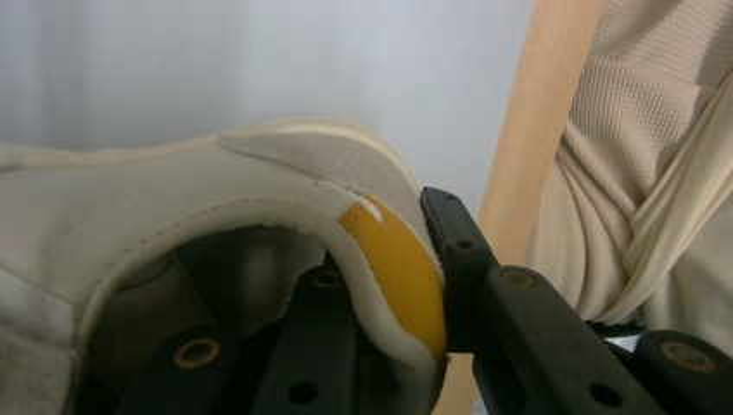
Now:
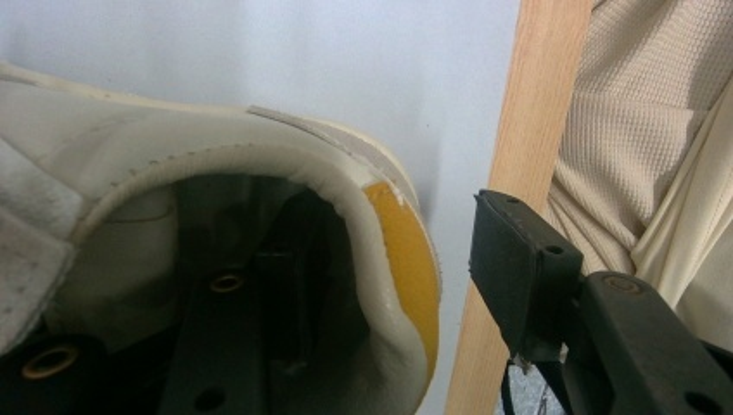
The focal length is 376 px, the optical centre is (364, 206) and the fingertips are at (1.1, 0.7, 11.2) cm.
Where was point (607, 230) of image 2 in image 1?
[610, 197]
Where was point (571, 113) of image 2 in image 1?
[588, 79]
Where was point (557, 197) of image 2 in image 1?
[567, 161]
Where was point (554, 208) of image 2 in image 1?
[563, 170]
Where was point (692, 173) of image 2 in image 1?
[694, 148]
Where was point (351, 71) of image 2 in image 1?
out of view
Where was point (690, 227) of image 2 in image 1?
[688, 197]
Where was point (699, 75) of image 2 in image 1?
[712, 53]
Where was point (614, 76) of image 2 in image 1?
[634, 46]
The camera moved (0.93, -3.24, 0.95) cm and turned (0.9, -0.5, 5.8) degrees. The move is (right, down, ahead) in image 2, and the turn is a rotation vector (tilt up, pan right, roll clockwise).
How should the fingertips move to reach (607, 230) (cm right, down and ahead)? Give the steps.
Match in image 1: (610, 197)
Lens distortion: small
Corrected for the turn = (610, 197) rotated by (-0.9, 0.5, -5.8) degrees = (613, 178)
Disparity in y = 178 − 230 = -52 px
Pixels from centre = 178 − 206 = -28 px
Depth = (focal length × move down − pixels from centre × move ahead) / disparity = (376 × (-3.24) − (-28) × 0.95) / (-52) = (-1218.24 − (-26.6)) / (-52) = -1191.64 / (-52) = 22.9 cm
Right of the camera ≈ 15.0 cm
Down from the camera ≈ 1.5 cm
Offset = (right, down, depth) − fingertips = (15.0, 1.5, 22.9) − (1.1, 0.7, 11.2) = (13.9, 0.8, 11.7) cm
Between the fingers? no
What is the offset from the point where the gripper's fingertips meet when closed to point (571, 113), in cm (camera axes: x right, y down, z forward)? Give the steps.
Match in image 1: (588, 79)
Lens distortion: small
Corrected for the turn = (588, 79) rotated by (-0.9, 0.5, -5.8) degrees = (577, 63)
Disparity in y = 63 − 113 = -50 px
Pixels from centre = 63 − 206 = -143 px
Depth = (focal length × move down − pixels from centre × move ahead) / disparity = (376 × (-3.24) − (-143) × 0.95) / (-50) = (-1218.24 − (-135.85)) / (-50) = -1082.39 / (-50) = 21.6 cm
Right of the camera = (x − centre x) × depth / focal length = (571 − 364) × 21.6 / 376 = 11.9 cm
Down from the camera = (y − centre y) × depth / focal length = (113 − 206) × 21.6 / 376 = -5.3 cm
Offset = (right, down, depth) − fingertips = (11.9, -5.3, 21.6) − (1.1, 0.7, 11.2) = (10.8, -6.0, 10.4) cm
Between the fingers? no
